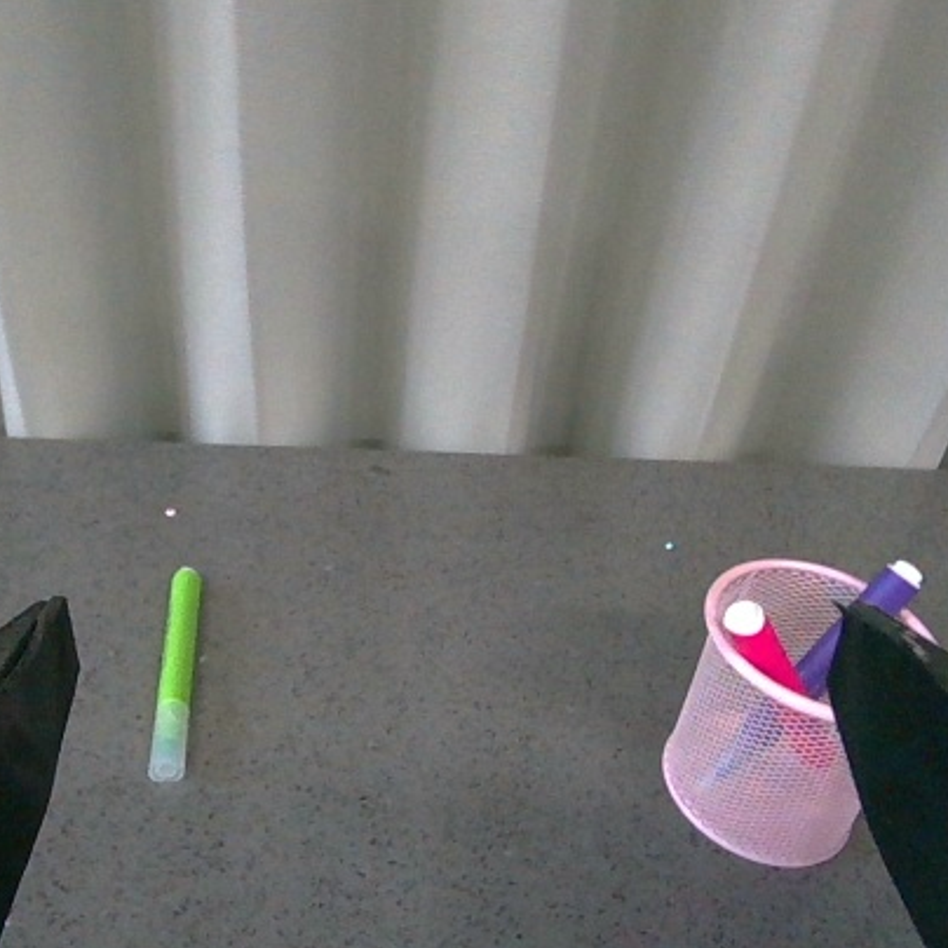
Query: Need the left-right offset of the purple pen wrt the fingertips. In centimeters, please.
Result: From here, 18.3 cm right.
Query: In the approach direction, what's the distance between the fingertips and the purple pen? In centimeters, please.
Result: Close to 18.4 cm.
